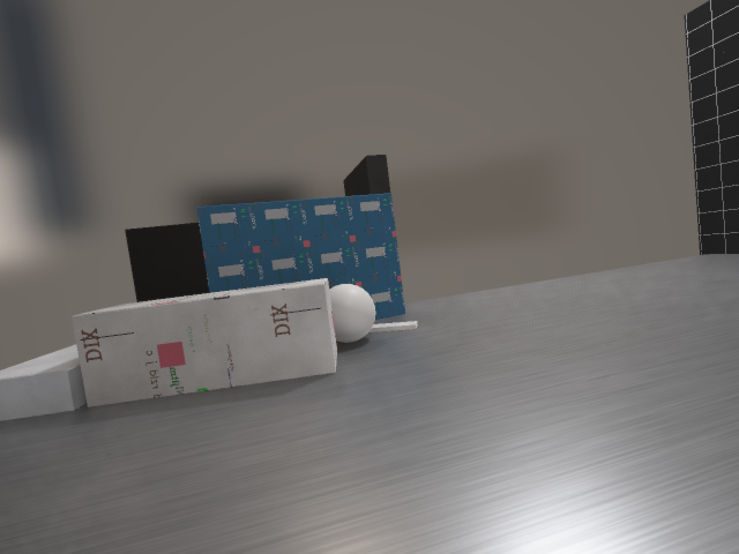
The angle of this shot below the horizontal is 4 deg.
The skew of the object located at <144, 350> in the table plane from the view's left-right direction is 4 deg.
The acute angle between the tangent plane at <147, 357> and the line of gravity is 0 deg.
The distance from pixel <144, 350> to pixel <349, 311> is 6.4 inches.
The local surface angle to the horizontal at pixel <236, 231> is 90 deg.
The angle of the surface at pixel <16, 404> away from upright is 0 deg.
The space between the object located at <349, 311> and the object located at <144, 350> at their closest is 0.3 inches.
